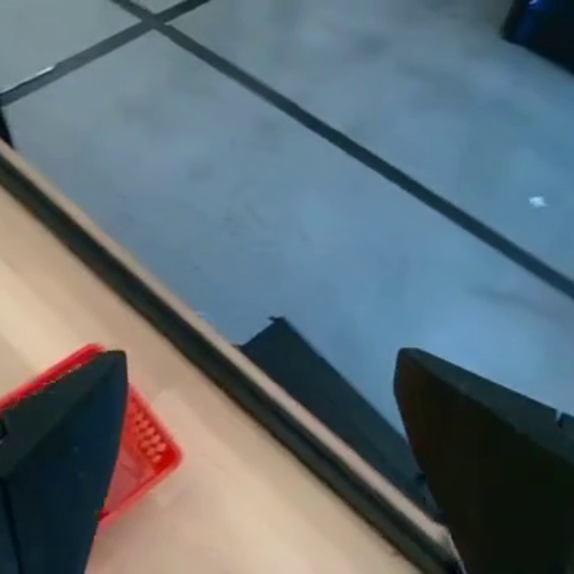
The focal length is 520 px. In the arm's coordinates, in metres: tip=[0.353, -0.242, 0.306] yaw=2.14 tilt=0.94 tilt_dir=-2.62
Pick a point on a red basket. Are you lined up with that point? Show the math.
Red basket: pixel (149, 452)
Where the gripper would land if lowered straight down: (203, 549)
Offset right in the image ≈ -0.045 m
Offset up in the image ≈ 0.065 m
Image right, in the arm's axes = (cos(yaw), sin(yaw)) = (cos(2.14), sin(2.14)) = (-0.539, 0.842)
Image up, in the arm's axes = (-sin(yaw), cos(yaw)) = (-0.842, -0.539)
Move = offset right × image right + offset up × image up = -0.045 × (-0.539, 0.842) + 0.065 × (-0.842, -0.539) = (-0.030, -0.073) m
Target = tip + move = (0.353, -0.242) + (-0.030, -0.073) = (0.323, -0.315) m
Length of the move = √((-0.030)² + (-0.073)²) = 0.079 m
Lined up (within 0.02 m)? 0.079 ≥ 0.02, so no
